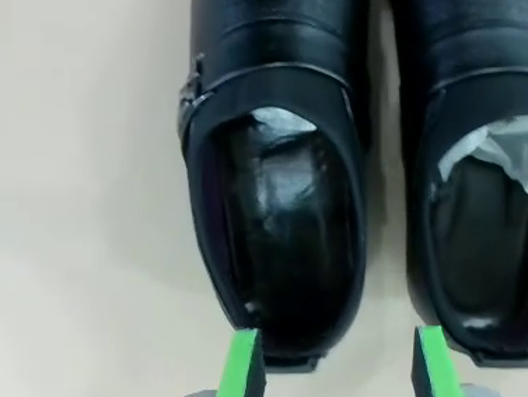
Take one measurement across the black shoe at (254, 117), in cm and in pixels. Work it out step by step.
Physical size ~ 7.3 cm
Edge pixels: (181, 117), (367, 117)
Size in the image = 367 - 181 = 186 px
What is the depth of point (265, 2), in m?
0.182
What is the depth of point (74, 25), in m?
0.254
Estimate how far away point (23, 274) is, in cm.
29.7
